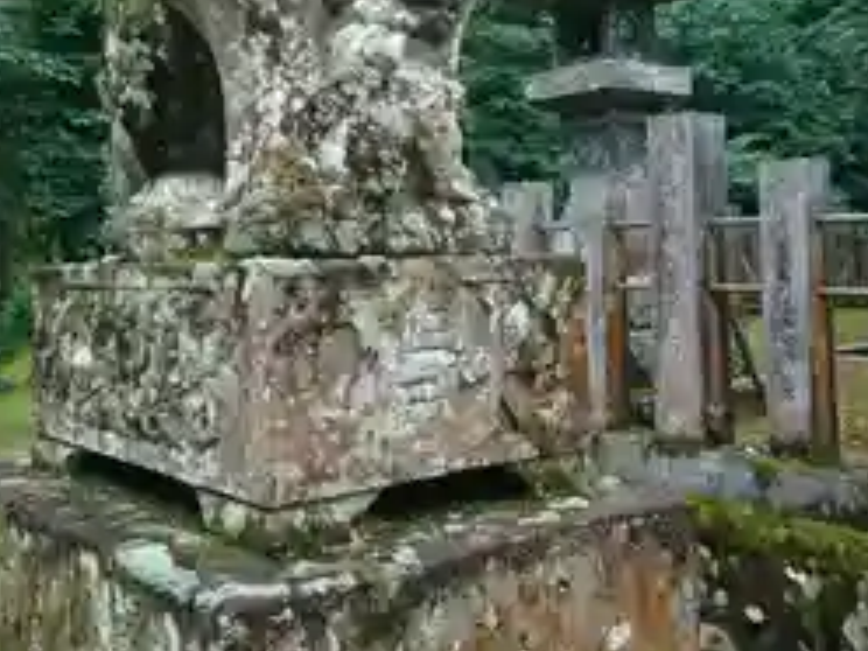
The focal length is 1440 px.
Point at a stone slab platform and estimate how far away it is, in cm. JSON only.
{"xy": [309, 376], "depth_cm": 183.7}
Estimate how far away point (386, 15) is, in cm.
198.3
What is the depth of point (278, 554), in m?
1.803
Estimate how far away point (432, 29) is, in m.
2.015
